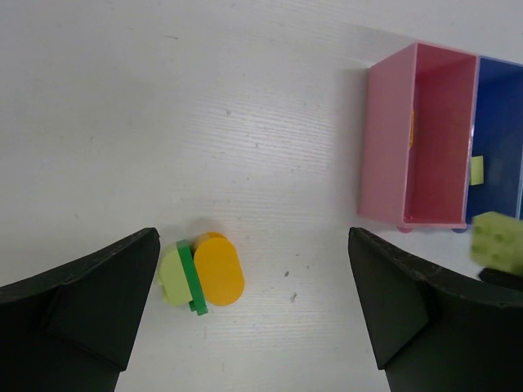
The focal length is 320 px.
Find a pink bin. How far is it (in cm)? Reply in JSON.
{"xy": [422, 87], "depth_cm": 36.3}
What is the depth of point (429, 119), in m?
0.352
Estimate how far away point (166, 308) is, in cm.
30.2
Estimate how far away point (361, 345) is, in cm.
37.1
